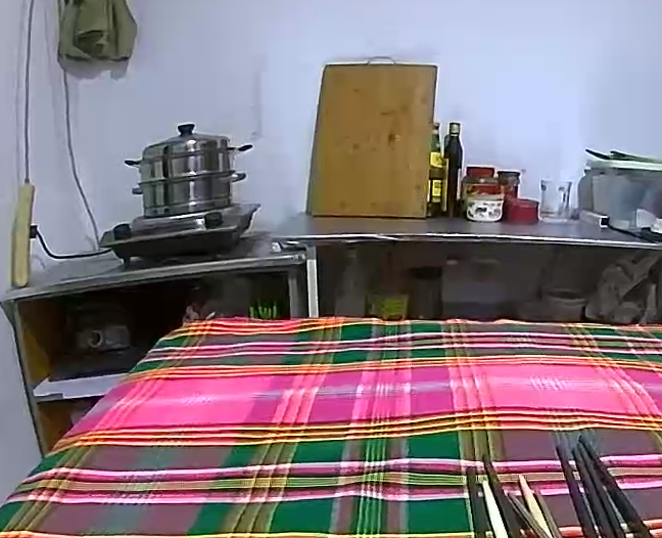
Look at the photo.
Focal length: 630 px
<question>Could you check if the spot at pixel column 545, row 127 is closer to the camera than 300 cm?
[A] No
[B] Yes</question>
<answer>B</answer>
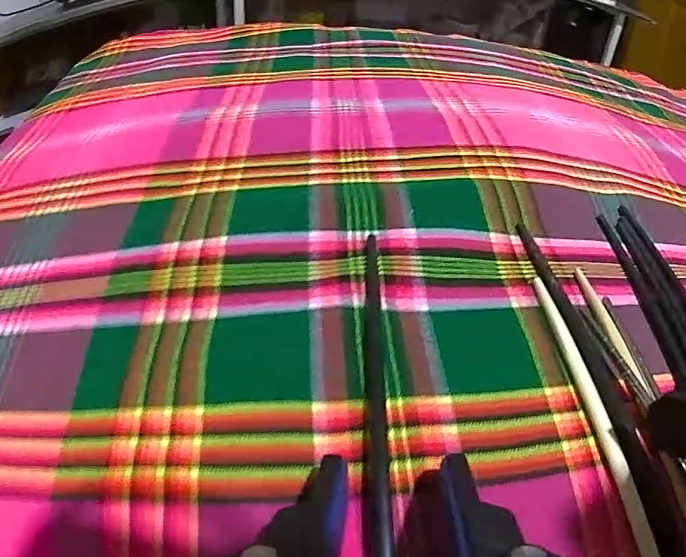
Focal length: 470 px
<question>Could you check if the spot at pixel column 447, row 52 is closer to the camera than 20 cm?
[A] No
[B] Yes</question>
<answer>A</answer>
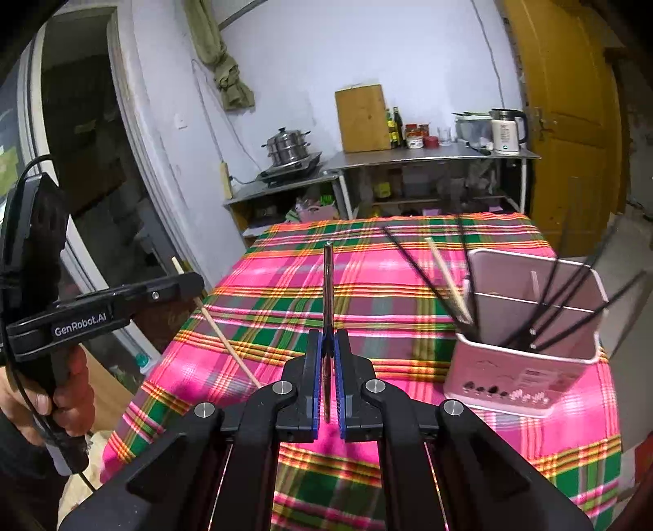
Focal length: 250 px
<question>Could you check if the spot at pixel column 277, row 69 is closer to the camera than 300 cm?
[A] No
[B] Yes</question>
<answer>B</answer>
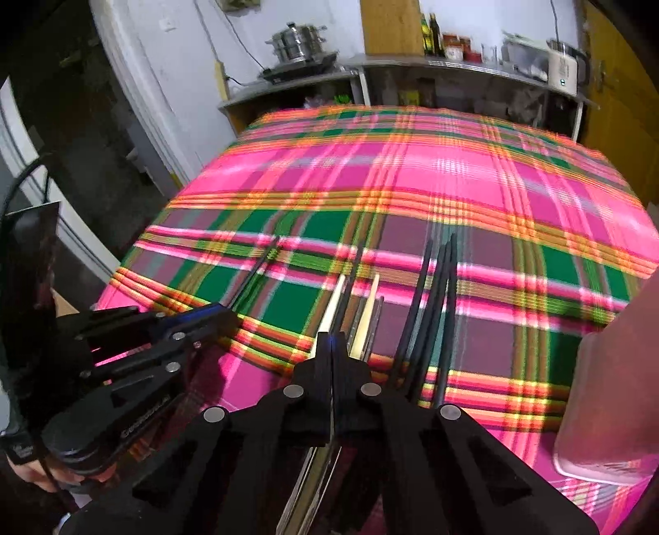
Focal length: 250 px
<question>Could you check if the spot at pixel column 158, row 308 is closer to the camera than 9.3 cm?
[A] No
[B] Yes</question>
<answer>A</answer>
